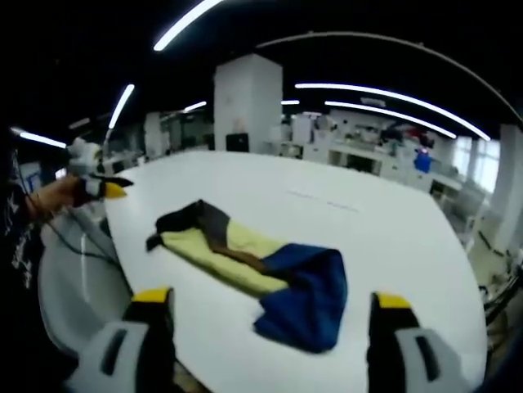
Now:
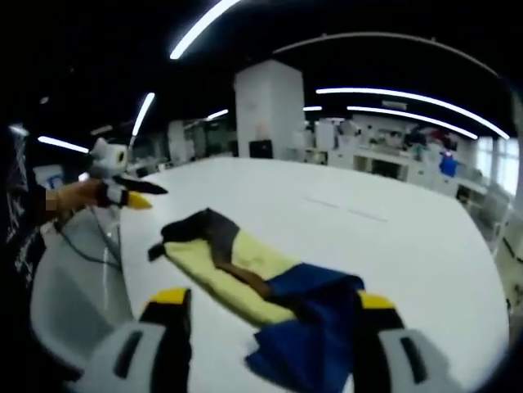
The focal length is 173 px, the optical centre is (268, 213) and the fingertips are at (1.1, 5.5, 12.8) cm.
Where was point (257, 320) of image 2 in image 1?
[257, 291]
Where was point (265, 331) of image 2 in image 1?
[265, 299]
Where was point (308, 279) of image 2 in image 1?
[297, 255]
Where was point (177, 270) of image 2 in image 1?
[176, 257]
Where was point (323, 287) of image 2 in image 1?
[310, 260]
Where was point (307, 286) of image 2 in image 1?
[298, 260]
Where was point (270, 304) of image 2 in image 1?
[266, 277]
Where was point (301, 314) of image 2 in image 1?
[293, 283]
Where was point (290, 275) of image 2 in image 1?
[281, 253]
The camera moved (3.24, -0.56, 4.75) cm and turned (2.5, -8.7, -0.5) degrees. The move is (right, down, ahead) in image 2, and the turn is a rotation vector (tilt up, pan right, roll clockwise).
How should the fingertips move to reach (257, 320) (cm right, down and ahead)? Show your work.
Same point in image 1: (257, 291)
Lens distortion: significant, but it mostly cancels in the depth
With the camera's turn undone = (257, 291) rotated by (-2.5, 8.7, 0.5) degrees = (283, 300)
Shift in x = 283 - 257 = 26 px
Pixels from centre = 283 - 268 = 15 px
Depth = (focal length * move right - pixels from centre * move ahead) / shift = (173 * 3.24 - 15 * 4.75) / 26 = (560.52 - 71.25) / 26 = 489.27 / 26 = 18.8 cm
Right of the camera: about -1.3 cm
Down from the camera: about 13.5 cm
From the fingertips = (right, down, depth) - fingertips = (-1.3, 13.5, 18.8) - (1.1, 5.5, 12.8) = (-2.4, 8.0, 6.0) cm
Between the fingers? no
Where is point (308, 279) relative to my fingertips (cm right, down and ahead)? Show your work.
Same point in image 1: (297, 255)
Lens distortion: too large to triangulate
Estimated depth: about 19.8 cm
Right of the camera: about 5.0 cm
Down from the camera: about 8.2 cm
From the fingertips = (right, down, depth) - fingertips = (5.0, 8.2, 19.8) - (1.1, 5.5, 12.8) = (3.9, 2.7, 7.0) cm
Between the fingers? no
